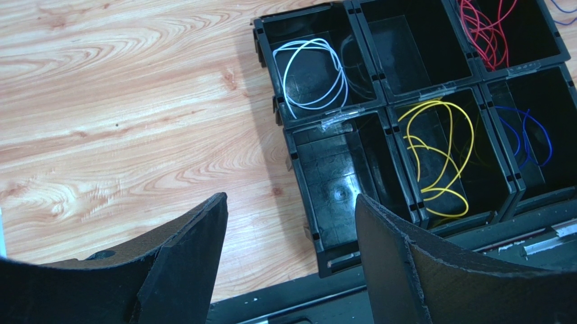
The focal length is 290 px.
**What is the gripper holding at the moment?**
Nothing

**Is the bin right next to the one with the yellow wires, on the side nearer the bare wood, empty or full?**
Empty

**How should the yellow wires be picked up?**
Pinch them gently and lift slowly to avoid tangling

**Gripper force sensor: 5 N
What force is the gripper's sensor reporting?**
The gripper's force sensor reads 5 N.

**Give the distance from the end effector fingertips to the black organizer at 291,152. Answer in m. Number only.**
0.173

